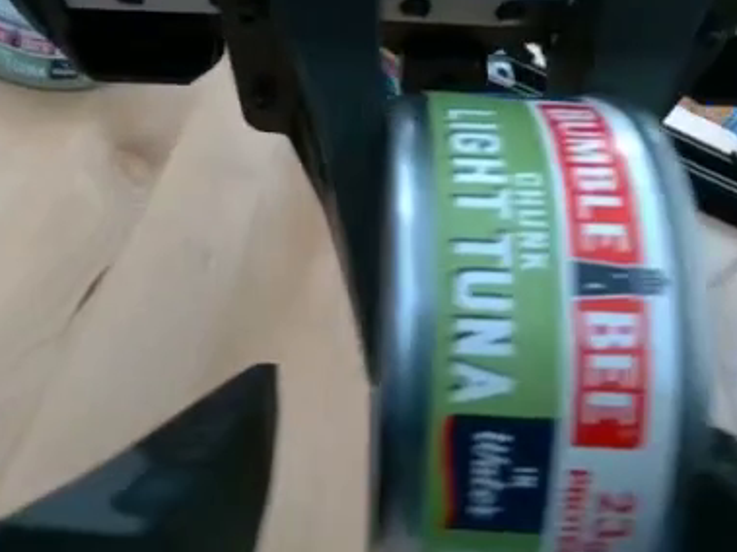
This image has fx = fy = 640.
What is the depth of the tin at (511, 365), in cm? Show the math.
True size ≈ 3.5 cm
Edges: (384, 359), (696, 374)
Size in the image = √((696 − 384)² + (374 − 359)²) = 312 px
Distance from the camera = focal length × true size ÷ size in the image = 640 × 3.5 ÷ 312 = 7.2 cm
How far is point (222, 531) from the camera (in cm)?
7.8
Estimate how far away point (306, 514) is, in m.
0.219
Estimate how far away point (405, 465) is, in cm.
7.3
